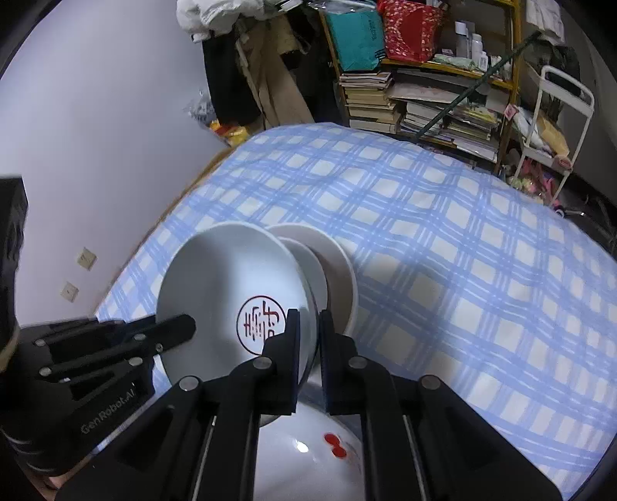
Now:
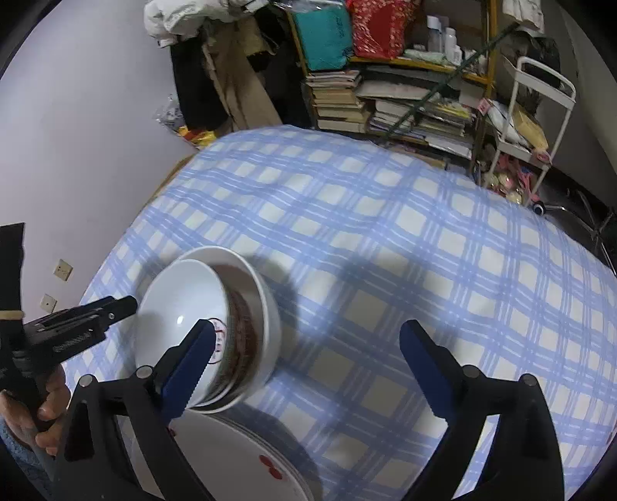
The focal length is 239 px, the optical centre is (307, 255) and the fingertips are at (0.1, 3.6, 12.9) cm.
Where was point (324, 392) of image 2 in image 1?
[390, 366]
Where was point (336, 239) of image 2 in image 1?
[394, 227]
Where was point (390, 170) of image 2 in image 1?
[435, 169]
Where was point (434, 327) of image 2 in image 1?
[481, 308]
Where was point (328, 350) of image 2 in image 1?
[394, 326]
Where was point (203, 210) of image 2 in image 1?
[257, 197]
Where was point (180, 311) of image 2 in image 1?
[249, 289]
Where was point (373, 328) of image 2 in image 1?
[432, 307]
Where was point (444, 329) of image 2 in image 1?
[490, 310]
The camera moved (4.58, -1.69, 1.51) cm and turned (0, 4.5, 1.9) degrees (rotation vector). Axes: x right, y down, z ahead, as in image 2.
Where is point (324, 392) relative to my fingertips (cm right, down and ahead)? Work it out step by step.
Same point in image 1: (390, 366)
Lens distortion: too large to triangulate
Depth ≈ 16.9 cm
Right of the camera ≈ 1.4 cm
Down from the camera ≈ 11.0 cm
Offset = (right, down, depth) − fingertips = (1.4, 11.0, 16.9) − (0.1, 3.6, 12.9) = (1.3, 7.4, 4.0) cm
Would closing now pinch that exact spot? no
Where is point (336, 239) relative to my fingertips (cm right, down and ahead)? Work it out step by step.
Same point in image 1: (394, 227)
Lens distortion: too large to triangulate
Depth ≈ 23.9 cm
Right of the camera = (x − centre x) × depth ÷ focal length = (336 − 307) × 23.9 ÷ 239 = 2.9 cm
Down from the camera = (y − centre y) × depth ÷ focal length = (239 − 255) × 23.9 ÷ 239 = -1.6 cm
Offset = (right, down, depth) − fingertips = (2.9, -1.6, 23.9) − (0.1, 3.6, 12.9) = (2.8, -5.2, 11.0) cm
Would closing now pinch that exact spot? no
